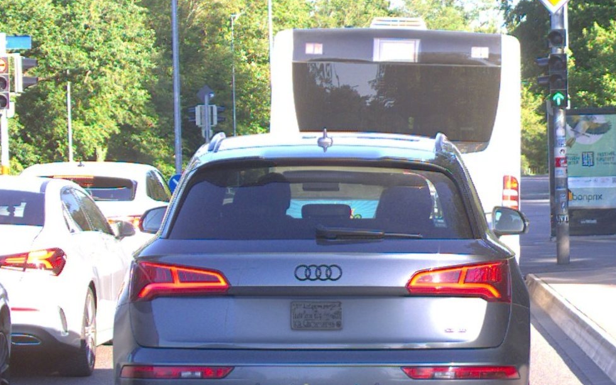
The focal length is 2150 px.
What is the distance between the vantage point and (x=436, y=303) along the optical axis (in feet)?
29.2

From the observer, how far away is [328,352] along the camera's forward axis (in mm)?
8869

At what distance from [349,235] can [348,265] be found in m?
0.13

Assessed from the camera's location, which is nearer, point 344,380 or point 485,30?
point 344,380

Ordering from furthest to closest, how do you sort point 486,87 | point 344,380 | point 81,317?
point 486,87, point 81,317, point 344,380

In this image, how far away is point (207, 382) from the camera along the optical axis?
887 cm

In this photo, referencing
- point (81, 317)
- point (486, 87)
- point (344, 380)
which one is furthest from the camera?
point (486, 87)

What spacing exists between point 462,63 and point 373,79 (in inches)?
34.8

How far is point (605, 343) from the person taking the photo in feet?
56.5

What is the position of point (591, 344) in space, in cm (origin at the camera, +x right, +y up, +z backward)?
(237, -126, -1793)

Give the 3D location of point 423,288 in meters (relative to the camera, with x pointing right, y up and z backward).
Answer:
(0.48, -0.40, -8.91)

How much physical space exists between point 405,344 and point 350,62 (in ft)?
40.6

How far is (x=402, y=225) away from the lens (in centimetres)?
926

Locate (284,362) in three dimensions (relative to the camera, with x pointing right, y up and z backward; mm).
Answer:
(-97, -693, -8865)

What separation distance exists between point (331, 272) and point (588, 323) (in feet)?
35.1

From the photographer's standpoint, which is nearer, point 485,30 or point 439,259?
point 439,259

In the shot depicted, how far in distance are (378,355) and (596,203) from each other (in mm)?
30835

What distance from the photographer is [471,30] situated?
69.3ft

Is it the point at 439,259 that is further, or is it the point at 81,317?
the point at 81,317

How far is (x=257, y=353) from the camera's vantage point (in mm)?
8848

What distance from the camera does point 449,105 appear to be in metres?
21.0

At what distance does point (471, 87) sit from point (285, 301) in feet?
40.6

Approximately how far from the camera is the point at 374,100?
21062mm
